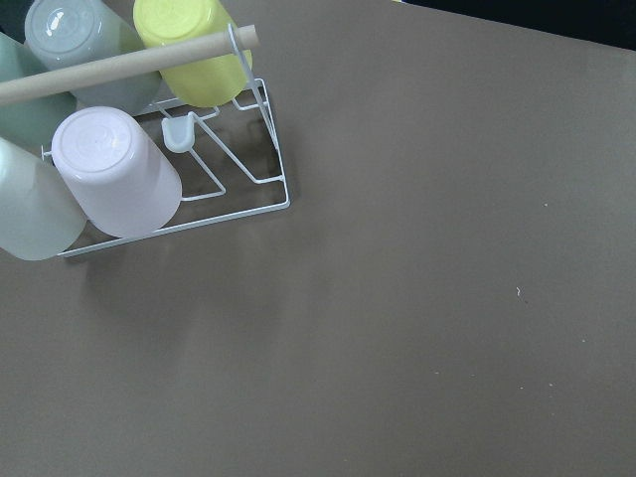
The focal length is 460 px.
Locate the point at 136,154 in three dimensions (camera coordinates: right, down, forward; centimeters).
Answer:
(-11.6, -5.5, 29.4)

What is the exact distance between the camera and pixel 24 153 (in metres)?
0.312

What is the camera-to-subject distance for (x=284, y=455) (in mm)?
403

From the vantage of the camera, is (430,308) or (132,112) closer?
(132,112)

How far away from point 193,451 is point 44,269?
0.729ft

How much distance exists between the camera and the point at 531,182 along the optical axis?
0.435 m

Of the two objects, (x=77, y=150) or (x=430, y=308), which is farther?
(x=430, y=308)

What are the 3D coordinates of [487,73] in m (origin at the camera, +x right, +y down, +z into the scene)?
(0.167, -0.166, 0.456)

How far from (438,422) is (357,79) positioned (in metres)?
0.332

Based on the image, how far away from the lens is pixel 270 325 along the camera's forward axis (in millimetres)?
423

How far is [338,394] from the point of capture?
1.344 feet

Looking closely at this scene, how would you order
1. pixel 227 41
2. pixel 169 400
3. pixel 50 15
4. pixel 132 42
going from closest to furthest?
pixel 227 41 < pixel 50 15 < pixel 132 42 < pixel 169 400

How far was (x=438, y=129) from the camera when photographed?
448mm

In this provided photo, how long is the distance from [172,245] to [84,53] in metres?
0.187

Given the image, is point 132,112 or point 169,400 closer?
point 132,112

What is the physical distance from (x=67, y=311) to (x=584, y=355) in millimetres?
473

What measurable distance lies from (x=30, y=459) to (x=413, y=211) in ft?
1.361

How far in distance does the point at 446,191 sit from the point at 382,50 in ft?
0.520

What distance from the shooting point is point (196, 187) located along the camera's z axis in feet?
1.469

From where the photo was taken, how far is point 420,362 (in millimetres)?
411

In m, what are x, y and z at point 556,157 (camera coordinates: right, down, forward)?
(0.226, -0.079, 0.438)

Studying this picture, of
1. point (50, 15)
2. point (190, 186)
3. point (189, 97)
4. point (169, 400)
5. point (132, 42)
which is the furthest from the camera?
point (190, 186)

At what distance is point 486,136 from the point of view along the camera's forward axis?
445 millimetres
